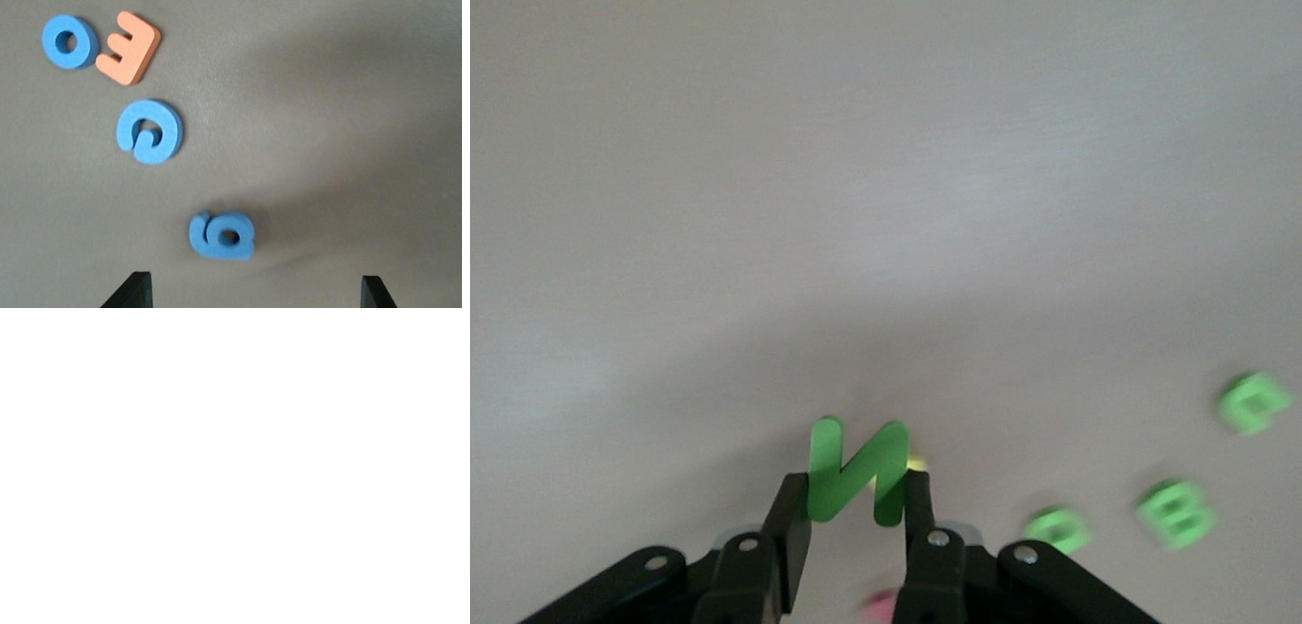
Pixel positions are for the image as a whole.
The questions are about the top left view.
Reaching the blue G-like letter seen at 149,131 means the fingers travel 52 mm to the left, 74 mm up and 11 mm forward.
